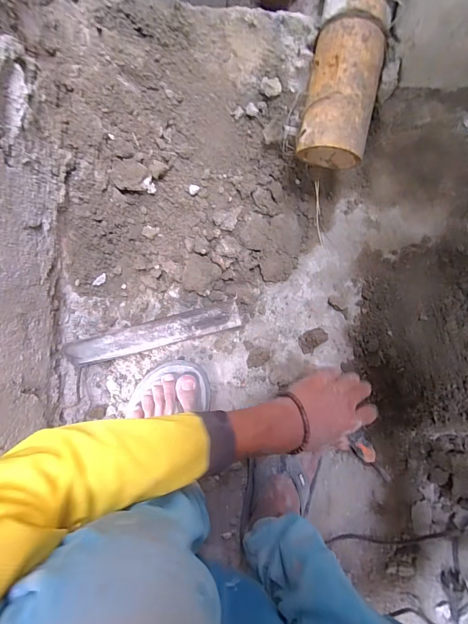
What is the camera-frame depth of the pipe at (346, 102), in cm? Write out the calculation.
Edges: (357, 16), (326, 168)
Real span across the view ≈ 17.3 cm
Apparent span = √((357 - 326)² + (168 - 16)²) = 155 px
Focal length ≈ 340 px
Distance = focal length × real span / apparent span = 340 × 17.3 / 155 = 37.9 cm
